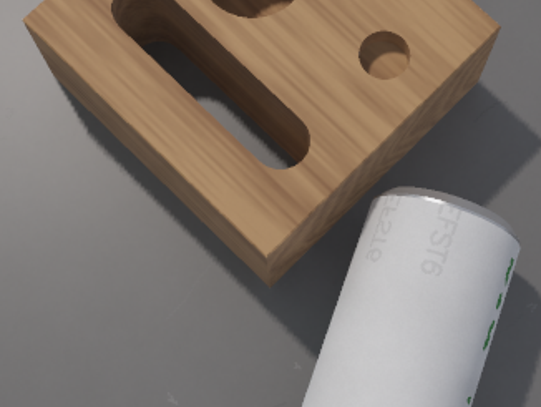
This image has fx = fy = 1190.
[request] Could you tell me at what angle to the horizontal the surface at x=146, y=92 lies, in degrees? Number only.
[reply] 0
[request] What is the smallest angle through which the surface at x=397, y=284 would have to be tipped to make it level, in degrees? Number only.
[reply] 22
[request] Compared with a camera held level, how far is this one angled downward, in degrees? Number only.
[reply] 76
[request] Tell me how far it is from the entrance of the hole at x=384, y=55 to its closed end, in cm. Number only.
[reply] 1
